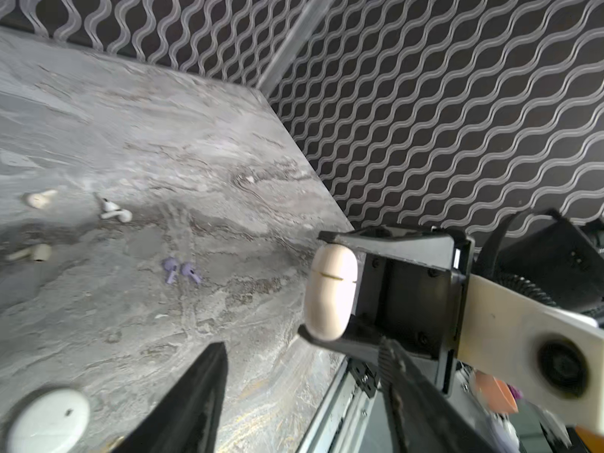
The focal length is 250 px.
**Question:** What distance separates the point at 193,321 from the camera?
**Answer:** 0.354 m

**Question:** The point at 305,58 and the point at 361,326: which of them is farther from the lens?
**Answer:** the point at 305,58

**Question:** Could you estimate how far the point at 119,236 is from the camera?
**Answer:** 0.343 m

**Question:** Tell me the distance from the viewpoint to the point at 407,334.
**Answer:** 0.174 m

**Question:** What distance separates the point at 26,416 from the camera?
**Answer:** 0.217 m

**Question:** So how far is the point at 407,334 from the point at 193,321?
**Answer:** 0.289 m

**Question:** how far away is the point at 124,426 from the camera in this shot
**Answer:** 0.265 m

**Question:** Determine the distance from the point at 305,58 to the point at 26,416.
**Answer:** 0.917 m

